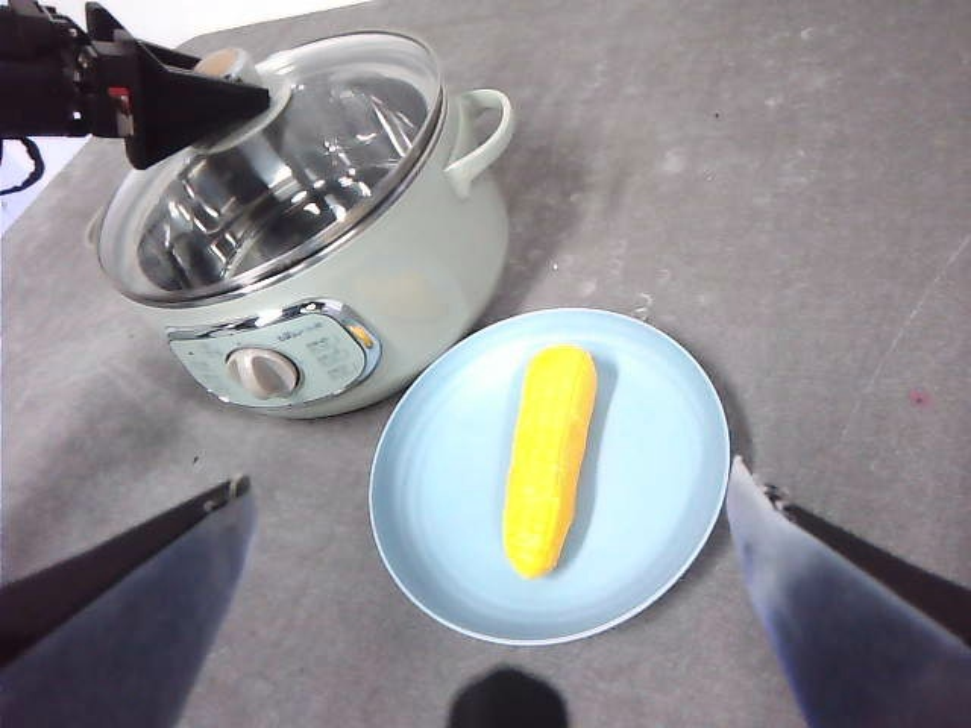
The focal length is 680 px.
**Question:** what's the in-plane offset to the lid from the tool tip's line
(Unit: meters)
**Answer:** 0.144 left / 0.031 up

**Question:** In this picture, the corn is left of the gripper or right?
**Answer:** right

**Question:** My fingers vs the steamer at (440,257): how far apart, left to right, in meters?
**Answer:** 0.032 left

